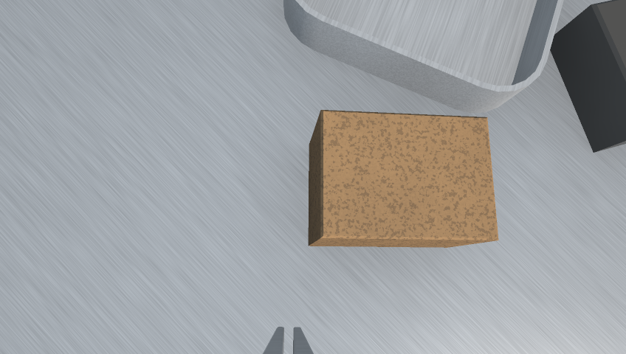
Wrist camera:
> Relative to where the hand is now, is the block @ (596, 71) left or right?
right
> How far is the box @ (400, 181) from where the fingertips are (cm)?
6.5 centimeters
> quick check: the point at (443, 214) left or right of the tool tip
right
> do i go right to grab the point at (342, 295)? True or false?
true
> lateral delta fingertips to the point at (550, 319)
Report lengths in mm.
right 115 millimeters
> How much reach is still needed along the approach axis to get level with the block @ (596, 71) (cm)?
5.8 centimeters
